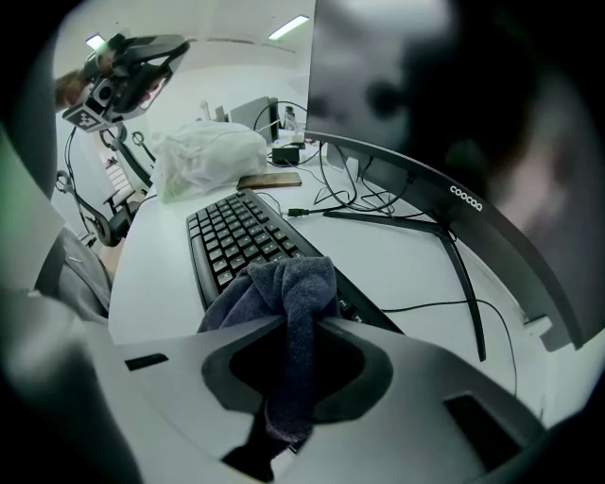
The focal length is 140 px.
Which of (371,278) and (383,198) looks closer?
(371,278)

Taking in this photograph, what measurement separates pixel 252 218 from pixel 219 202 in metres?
0.098

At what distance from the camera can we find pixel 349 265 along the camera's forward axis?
6.89 inches

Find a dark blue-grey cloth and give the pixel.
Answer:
[283, 288]

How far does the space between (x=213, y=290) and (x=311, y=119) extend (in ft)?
1.085

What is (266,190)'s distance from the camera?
305 millimetres

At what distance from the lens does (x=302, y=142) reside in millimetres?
464

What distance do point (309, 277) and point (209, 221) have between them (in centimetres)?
18.8

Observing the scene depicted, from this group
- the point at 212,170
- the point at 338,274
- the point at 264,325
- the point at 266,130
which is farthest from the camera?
the point at 266,130

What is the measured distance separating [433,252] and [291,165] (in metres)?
0.427

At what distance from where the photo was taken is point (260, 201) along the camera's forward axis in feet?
0.757

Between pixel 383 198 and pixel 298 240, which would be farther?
pixel 383 198

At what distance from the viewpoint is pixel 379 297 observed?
145 mm

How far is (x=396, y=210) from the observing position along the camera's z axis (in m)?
0.257

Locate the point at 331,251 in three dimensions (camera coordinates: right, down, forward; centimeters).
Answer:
(3.8, 1.1, 19.0)

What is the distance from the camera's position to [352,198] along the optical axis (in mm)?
286

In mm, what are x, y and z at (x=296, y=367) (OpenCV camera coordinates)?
(-4, 85, 80)

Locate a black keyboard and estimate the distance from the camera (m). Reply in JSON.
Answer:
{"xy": [236, 236], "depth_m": 0.174}

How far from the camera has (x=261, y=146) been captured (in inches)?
12.57
